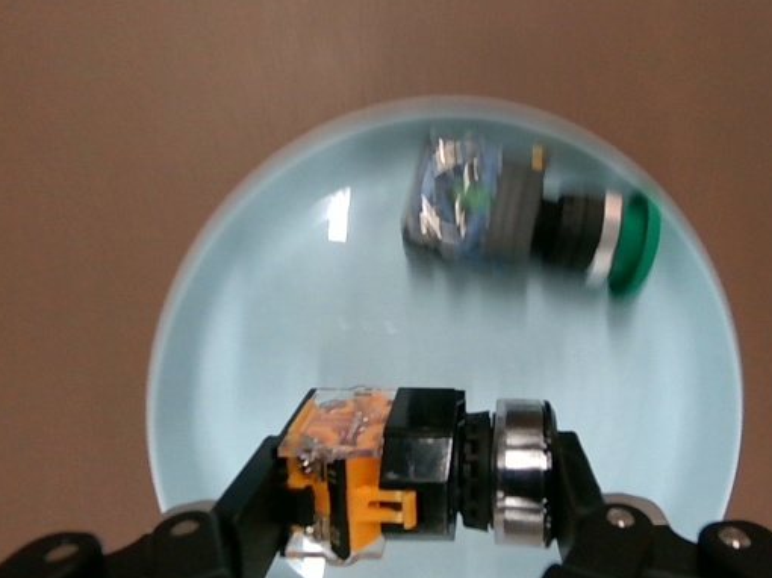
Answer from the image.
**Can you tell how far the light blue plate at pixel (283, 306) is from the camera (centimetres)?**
19.5

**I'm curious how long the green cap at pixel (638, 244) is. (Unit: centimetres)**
3.2

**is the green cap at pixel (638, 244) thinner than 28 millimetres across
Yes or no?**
Yes

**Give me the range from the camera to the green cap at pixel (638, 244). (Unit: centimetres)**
18.6

